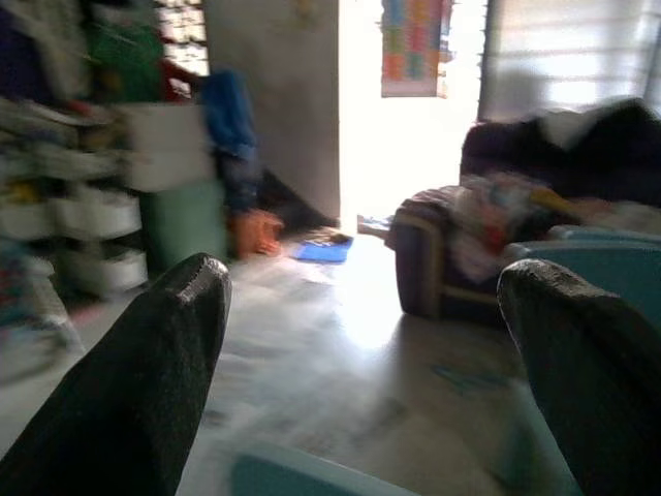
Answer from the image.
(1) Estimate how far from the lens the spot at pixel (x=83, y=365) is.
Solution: Somewhere near 6.4 cm.
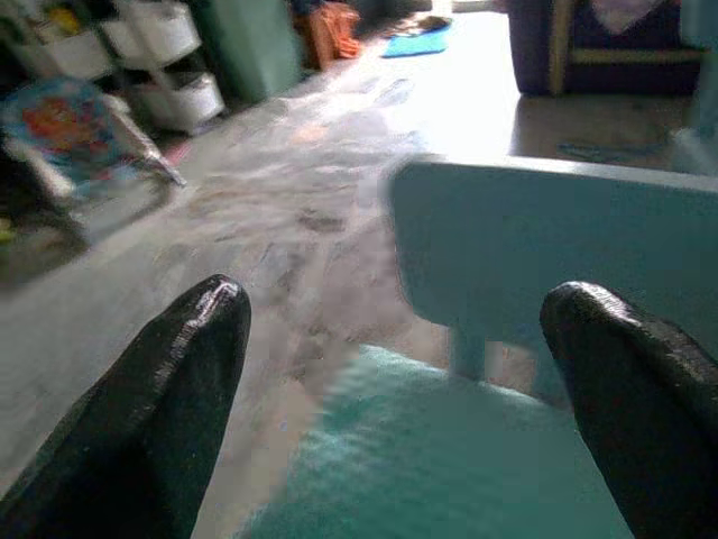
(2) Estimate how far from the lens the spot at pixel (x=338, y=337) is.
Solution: Somewhere near 115.2 cm.
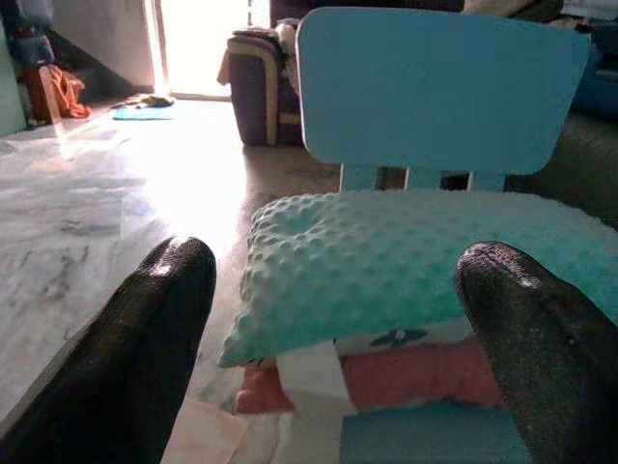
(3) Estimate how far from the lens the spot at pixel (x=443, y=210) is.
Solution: Somewhere near 41.4 cm.
